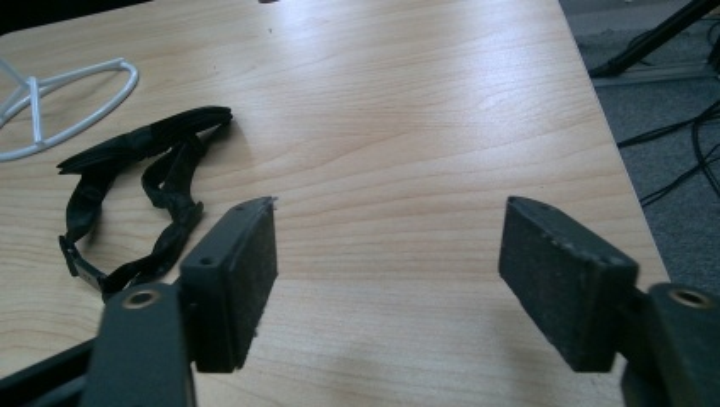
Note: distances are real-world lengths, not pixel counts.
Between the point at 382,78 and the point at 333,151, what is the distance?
0.067 m

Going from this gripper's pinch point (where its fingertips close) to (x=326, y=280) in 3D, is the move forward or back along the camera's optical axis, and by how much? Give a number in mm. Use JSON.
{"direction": "forward", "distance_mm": 30}

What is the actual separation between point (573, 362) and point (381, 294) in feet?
0.232

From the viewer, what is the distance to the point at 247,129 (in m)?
0.225

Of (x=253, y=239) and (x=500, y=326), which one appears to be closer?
(x=253, y=239)

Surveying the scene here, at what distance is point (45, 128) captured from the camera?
0.990ft

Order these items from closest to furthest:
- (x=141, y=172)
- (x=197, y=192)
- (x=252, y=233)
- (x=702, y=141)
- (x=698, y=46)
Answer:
(x=252, y=233) < (x=197, y=192) < (x=141, y=172) < (x=702, y=141) < (x=698, y=46)

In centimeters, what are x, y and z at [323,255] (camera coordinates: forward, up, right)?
(15.1, -2.1, -1.5)

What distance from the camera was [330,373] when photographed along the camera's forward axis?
0.393ft

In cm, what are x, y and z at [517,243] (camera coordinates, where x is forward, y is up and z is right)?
(9.1, -1.0, 3.9)

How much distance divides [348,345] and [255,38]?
0.946 feet

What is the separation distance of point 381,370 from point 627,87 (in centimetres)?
138.9

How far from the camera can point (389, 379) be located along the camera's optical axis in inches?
4.52

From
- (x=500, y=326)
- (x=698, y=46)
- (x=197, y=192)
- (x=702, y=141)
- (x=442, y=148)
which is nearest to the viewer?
(x=500, y=326)

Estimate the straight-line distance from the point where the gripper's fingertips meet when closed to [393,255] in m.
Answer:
0.034

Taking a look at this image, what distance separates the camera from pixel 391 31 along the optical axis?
0.267 metres

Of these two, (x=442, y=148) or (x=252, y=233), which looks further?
(x=442, y=148)

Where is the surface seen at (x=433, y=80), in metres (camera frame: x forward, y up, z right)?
(0.213, 0.071, 0.043)

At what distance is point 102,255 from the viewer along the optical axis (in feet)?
0.598

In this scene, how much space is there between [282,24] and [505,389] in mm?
327

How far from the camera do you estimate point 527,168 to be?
155 mm

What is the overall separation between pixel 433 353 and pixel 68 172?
0.218 m

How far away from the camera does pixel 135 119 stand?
0.894ft

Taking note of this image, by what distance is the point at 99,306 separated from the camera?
161 millimetres

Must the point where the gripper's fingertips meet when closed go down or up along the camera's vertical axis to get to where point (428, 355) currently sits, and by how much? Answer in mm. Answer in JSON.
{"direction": "down", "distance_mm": 42}

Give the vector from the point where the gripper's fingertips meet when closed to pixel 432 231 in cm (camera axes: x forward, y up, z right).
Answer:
(3.4, -0.5, 2.0)

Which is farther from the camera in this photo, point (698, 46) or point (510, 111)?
point (698, 46)
